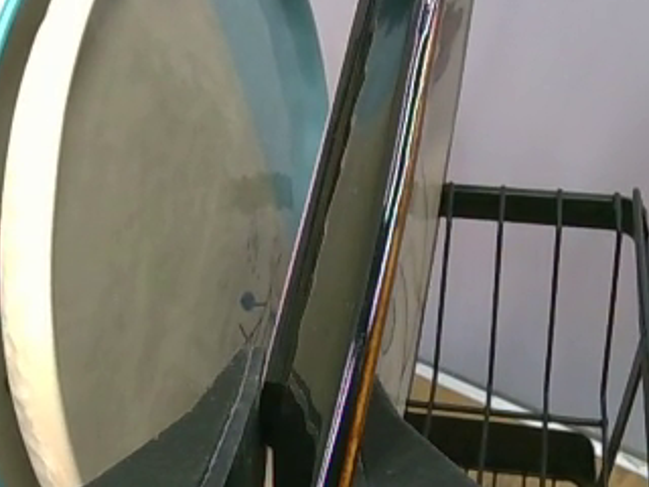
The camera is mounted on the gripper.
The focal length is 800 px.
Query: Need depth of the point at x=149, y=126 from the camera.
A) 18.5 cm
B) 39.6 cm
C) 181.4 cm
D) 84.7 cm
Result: A
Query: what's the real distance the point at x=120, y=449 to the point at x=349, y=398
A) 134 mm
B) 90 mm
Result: B
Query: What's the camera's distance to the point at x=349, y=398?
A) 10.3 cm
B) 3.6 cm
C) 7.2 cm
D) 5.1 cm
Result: A
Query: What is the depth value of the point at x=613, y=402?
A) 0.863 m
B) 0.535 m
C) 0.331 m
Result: B
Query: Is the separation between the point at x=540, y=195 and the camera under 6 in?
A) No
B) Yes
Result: A
